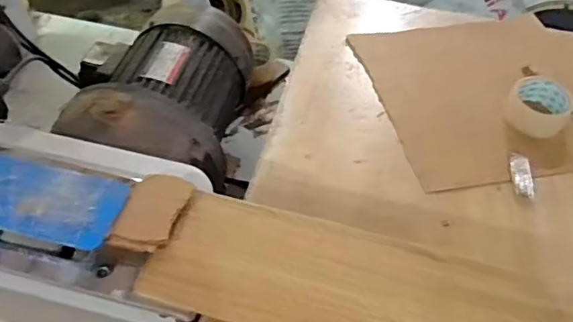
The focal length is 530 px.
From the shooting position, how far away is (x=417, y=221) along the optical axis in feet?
2.263

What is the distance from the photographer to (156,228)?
0.514 metres

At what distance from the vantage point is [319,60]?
897 mm

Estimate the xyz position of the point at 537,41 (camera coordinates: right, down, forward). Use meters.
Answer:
(0.439, -0.208, 0.931)

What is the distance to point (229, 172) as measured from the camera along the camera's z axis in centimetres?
98.0

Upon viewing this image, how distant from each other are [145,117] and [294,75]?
28.4 centimetres

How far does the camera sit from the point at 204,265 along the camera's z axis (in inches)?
19.85

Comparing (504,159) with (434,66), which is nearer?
(504,159)

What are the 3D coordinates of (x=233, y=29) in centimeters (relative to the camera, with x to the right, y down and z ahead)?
(-8.9, -22.2, 89.8)

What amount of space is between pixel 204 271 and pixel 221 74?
0.433 m

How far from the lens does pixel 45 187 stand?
0.529m

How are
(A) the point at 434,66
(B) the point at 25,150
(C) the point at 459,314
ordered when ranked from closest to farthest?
(C) the point at 459,314 → (B) the point at 25,150 → (A) the point at 434,66

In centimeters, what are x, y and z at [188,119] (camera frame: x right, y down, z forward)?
(-13.6, -5.7, 73.8)

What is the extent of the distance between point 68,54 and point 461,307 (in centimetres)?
106.2

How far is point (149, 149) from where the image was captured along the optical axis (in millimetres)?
664

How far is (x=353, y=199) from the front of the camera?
0.710 metres

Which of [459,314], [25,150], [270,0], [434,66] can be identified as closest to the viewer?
[459,314]

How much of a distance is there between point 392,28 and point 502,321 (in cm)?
59.4

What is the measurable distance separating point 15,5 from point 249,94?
0.493m

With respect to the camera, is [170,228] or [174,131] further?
[174,131]

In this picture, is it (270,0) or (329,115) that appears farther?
(270,0)

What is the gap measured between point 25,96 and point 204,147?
0.550 metres

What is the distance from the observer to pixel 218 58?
0.854 meters
